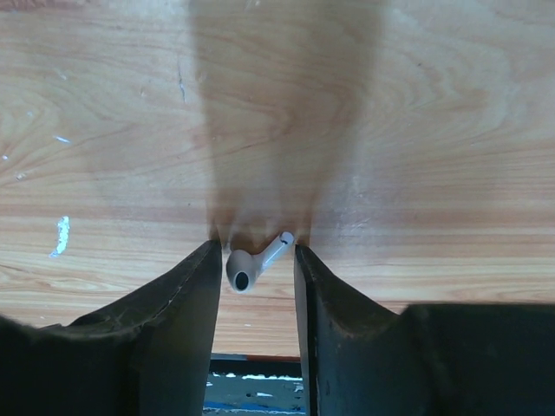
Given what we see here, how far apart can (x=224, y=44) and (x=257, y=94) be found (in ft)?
0.050

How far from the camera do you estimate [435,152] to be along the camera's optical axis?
0.111m

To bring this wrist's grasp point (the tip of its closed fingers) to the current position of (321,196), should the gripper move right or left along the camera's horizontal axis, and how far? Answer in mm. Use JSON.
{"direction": "right", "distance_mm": 23}

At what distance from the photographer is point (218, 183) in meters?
0.125

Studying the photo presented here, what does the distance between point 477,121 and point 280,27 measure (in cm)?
6.0

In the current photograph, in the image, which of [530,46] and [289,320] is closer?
[530,46]

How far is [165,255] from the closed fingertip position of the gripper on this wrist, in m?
0.040

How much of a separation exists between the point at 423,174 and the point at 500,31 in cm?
4.4

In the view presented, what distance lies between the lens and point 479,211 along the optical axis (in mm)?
127

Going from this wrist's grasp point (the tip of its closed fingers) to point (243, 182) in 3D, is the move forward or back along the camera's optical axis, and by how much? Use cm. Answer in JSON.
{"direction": "back", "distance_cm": 2.5}

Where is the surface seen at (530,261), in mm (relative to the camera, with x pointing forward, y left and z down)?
(146, -99, 21)

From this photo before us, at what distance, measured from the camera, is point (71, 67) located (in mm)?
97

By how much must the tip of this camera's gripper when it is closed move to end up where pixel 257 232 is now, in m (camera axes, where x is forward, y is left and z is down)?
(-0.007, -0.001, -0.008)

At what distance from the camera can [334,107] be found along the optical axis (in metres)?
0.102

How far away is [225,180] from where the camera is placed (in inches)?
4.89

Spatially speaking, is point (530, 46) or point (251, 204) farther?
point (251, 204)

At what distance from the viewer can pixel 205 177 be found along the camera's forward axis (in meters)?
0.123

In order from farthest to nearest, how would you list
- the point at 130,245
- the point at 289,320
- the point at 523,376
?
the point at 289,320, the point at 130,245, the point at 523,376

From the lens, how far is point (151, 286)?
9.6cm

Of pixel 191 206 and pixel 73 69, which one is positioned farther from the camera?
pixel 191 206

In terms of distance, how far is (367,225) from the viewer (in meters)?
0.136

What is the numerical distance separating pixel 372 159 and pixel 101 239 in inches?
4.41

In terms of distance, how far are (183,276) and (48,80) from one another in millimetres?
66

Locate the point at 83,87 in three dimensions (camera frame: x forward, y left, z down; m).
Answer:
(0.102, 0.054, -0.033)

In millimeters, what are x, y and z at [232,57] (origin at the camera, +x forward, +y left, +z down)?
(93, 11, -38)

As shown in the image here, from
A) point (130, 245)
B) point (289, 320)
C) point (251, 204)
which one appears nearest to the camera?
point (251, 204)

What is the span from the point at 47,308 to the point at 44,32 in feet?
0.532
